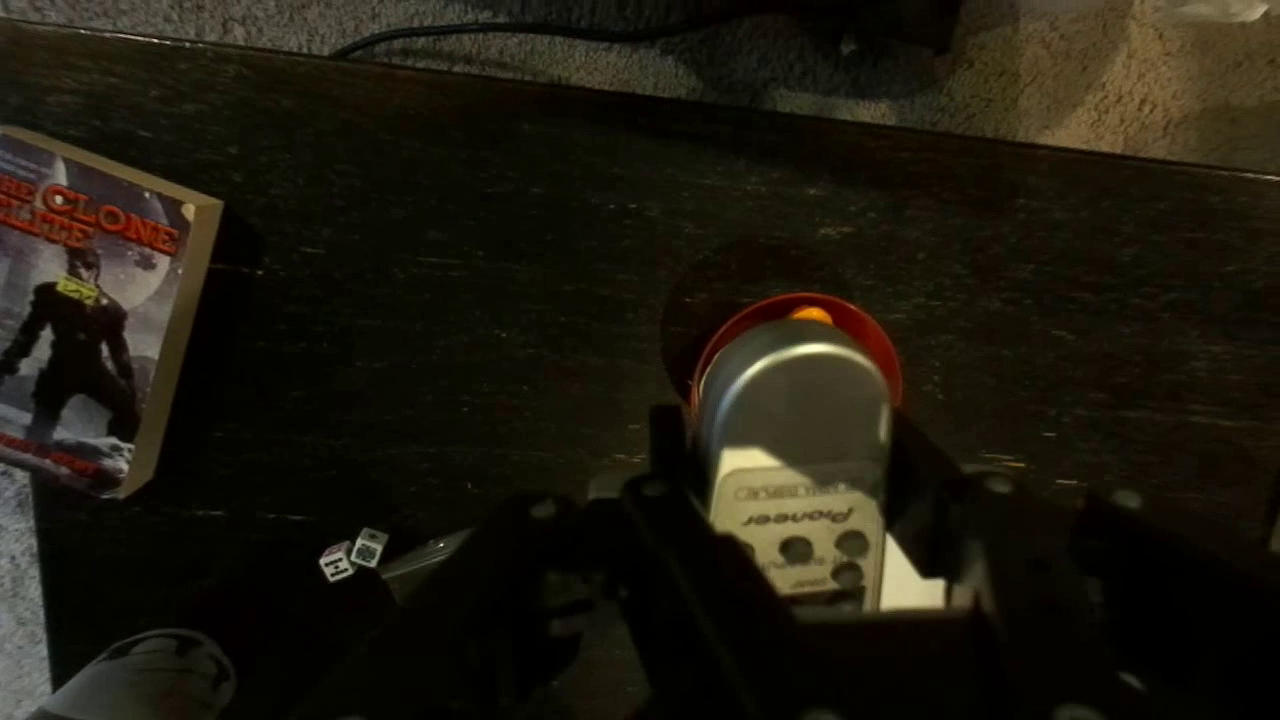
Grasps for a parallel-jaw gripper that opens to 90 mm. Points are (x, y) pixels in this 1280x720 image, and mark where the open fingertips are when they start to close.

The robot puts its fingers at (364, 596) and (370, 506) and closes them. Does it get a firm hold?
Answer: Yes

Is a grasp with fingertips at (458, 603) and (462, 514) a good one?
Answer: No

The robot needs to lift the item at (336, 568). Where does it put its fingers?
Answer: [[363, 585], [377, 517]]

